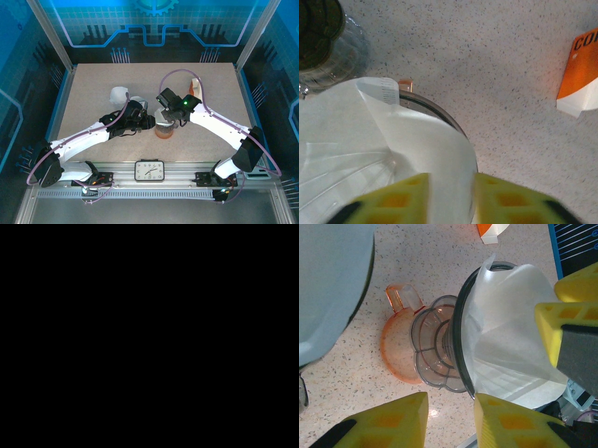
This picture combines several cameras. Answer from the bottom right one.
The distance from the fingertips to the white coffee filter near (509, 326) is 0.081m.
